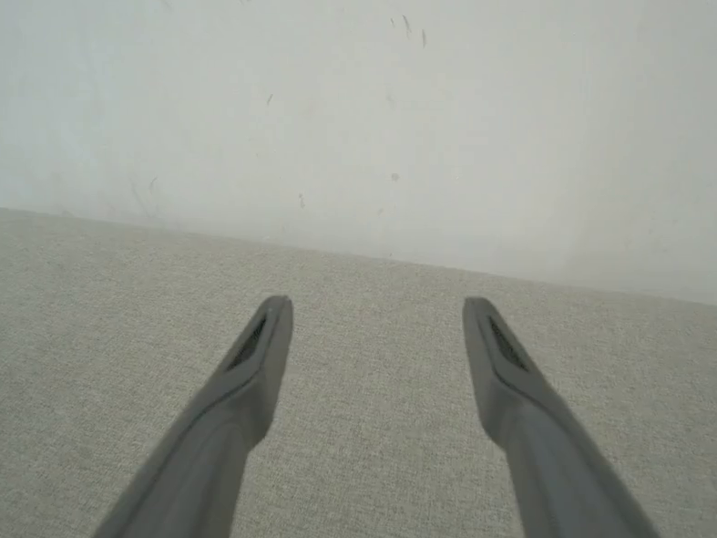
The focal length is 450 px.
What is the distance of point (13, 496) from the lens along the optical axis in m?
0.23

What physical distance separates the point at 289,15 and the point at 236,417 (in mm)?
492

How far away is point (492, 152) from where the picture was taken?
0.49 meters

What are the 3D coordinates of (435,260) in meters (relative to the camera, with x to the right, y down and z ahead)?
(0.101, -0.011, 0.584)

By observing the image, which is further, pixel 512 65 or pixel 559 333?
pixel 512 65

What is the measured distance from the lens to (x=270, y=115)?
541 millimetres

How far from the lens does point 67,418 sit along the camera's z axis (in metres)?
0.27

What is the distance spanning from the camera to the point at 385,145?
519 millimetres

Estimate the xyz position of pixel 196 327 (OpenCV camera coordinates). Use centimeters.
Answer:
(-12.0, 4.4, 34.0)

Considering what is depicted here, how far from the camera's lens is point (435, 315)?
36.2 cm

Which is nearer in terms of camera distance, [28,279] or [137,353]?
[137,353]

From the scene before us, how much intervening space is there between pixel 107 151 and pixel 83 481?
53.9 centimetres

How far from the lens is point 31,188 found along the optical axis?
0.73m

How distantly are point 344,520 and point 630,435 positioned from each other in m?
0.18

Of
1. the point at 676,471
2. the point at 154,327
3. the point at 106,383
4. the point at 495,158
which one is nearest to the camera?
the point at 676,471

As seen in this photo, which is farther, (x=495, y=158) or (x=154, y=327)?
(x=495, y=158)

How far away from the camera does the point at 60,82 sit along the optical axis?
0.60m

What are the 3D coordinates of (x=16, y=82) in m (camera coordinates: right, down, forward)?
(-0.478, -0.260, 0.625)

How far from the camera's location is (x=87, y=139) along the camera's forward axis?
0.64 meters

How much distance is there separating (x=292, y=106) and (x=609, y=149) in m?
0.35

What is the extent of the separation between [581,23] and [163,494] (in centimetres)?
48.4

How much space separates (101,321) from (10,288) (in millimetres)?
115

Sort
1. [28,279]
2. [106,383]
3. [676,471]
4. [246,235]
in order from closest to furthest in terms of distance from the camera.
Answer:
[676,471] → [106,383] → [28,279] → [246,235]
